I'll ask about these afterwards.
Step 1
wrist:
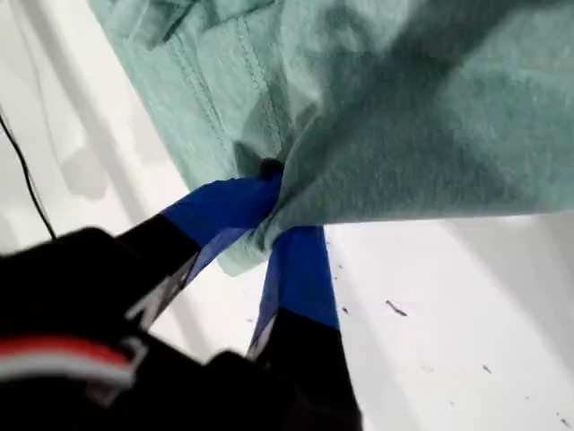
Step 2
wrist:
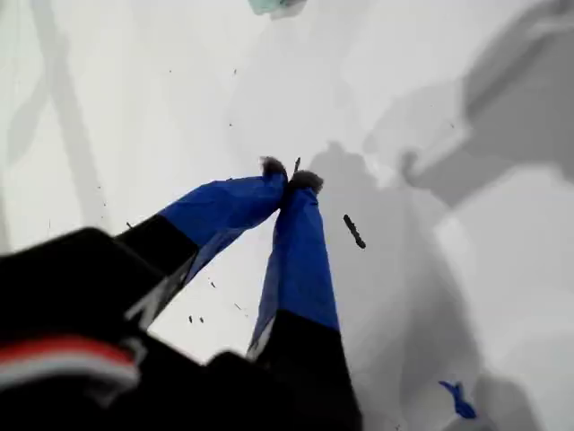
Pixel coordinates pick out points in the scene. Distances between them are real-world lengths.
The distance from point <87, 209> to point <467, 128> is 11 inches.
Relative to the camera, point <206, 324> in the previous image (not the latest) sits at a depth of 14 inches.
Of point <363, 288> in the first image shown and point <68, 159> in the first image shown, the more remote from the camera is point <68, 159> in the first image shown.
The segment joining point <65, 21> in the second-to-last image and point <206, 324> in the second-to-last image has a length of 10 inches.
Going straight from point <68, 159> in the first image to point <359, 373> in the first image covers 13 inches.
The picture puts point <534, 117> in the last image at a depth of 6 inches.
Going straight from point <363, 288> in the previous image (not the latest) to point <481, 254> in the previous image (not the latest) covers 3 inches.
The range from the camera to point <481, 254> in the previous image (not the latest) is 8 inches.
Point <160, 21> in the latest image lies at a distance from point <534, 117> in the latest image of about 8 inches.
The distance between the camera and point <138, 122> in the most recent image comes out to 11 inches.
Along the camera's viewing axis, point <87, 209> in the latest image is 13 inches out.
